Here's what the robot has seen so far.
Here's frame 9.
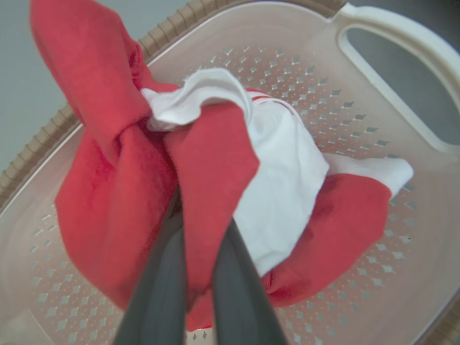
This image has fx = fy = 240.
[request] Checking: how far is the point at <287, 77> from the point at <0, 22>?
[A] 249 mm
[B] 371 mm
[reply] [B]
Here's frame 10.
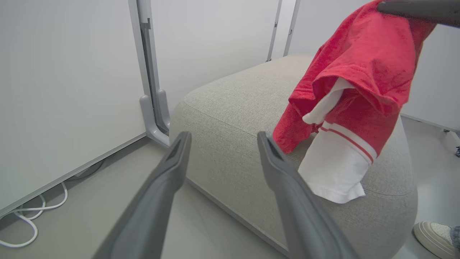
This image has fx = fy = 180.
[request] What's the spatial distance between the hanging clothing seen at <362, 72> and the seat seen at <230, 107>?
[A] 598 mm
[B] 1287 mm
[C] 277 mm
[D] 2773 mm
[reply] [C]
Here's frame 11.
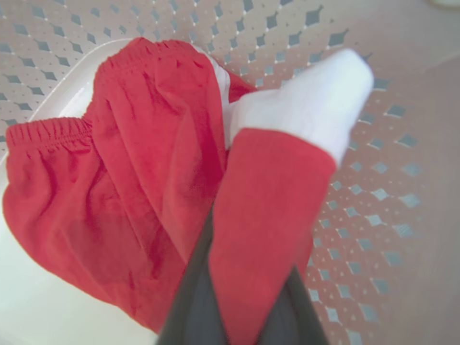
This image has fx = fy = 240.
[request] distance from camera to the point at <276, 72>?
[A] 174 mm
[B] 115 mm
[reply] [B]
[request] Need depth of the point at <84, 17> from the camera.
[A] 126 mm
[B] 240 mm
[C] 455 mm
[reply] [A]
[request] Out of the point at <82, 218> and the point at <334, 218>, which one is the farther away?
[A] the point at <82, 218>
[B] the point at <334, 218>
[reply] [A]
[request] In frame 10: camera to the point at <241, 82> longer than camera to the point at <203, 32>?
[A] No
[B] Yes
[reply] [A]
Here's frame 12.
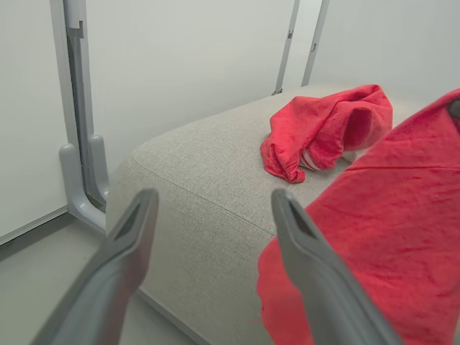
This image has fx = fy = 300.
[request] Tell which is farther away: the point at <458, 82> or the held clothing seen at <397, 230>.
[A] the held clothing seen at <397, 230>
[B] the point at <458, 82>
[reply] [B]
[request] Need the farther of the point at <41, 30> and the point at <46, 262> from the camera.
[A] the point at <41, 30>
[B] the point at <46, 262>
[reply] [B]
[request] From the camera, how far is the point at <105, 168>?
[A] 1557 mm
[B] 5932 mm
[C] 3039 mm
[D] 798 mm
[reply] [D]
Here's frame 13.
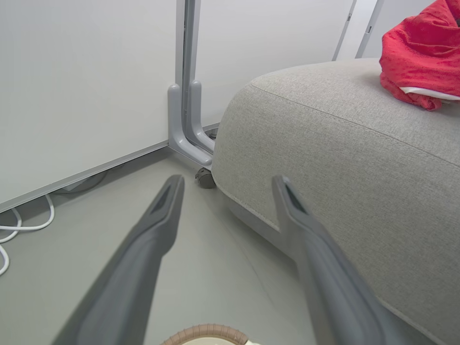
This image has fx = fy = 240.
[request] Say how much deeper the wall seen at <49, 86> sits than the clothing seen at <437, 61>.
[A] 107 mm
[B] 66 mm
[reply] [A]
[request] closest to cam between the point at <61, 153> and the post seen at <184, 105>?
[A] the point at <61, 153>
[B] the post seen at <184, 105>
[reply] [A]
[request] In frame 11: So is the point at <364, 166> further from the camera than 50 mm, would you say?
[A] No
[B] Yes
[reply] [B]
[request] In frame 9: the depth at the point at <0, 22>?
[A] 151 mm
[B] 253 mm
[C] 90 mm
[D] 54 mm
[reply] [B]
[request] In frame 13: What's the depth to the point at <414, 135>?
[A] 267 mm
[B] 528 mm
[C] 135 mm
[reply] [A]
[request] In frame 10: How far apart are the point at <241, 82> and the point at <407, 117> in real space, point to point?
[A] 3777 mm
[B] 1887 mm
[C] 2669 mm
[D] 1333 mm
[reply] [D]
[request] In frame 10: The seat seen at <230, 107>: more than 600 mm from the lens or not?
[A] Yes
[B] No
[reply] [B]
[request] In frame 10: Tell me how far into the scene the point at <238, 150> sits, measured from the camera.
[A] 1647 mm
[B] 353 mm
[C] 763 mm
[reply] [B]
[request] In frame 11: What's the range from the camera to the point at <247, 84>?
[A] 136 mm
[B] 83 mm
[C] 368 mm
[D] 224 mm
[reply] [A]
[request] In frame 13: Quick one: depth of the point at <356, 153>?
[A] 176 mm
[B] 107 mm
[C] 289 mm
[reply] [C]
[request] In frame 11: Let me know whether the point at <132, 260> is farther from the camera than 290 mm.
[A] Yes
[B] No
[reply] [B]
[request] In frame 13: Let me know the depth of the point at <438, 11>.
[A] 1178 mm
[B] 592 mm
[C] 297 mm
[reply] [C]
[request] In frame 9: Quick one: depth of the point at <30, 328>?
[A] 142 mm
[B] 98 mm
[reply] [A]
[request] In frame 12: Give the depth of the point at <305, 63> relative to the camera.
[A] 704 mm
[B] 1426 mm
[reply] [B]
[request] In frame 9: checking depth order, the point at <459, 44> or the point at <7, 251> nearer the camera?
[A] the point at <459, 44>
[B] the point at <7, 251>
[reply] [B]
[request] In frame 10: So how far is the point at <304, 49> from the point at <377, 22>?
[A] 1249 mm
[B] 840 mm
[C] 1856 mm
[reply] [A]
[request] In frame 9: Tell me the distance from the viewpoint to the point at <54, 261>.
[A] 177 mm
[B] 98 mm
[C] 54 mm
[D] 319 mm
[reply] [A]
